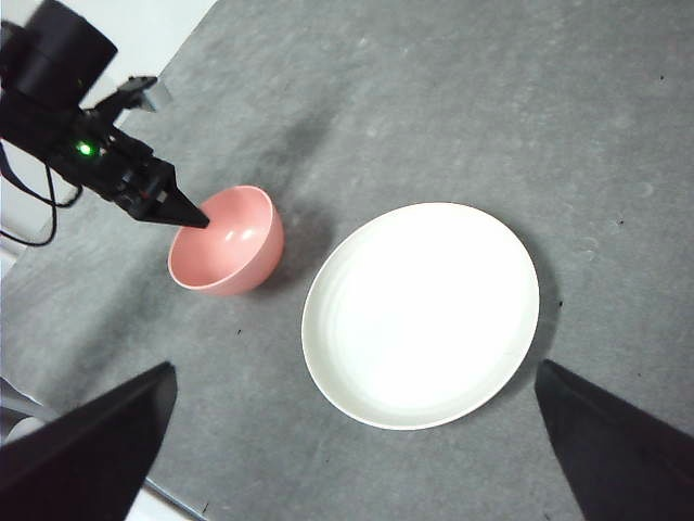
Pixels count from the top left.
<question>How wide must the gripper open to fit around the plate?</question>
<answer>about 198 millimeters</answer>
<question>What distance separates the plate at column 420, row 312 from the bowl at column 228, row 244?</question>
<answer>about 242 millimeters</answer>
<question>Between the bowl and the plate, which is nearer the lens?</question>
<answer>the plate</answer>
